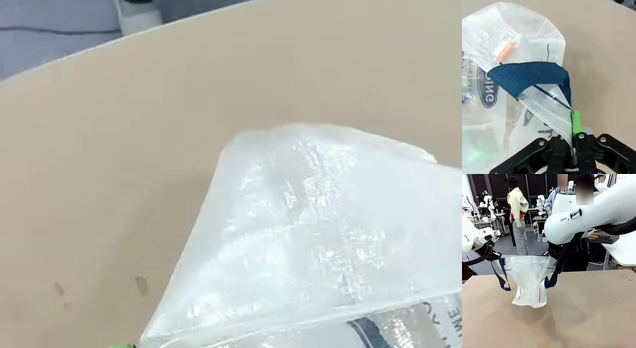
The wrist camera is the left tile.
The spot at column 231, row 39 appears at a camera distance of 430 mm.
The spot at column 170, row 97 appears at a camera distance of 401 mm.
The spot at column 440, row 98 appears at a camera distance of 470 mm.
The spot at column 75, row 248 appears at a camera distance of 348 mm.
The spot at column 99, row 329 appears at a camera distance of 336 mm.
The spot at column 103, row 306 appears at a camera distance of 341 mm.
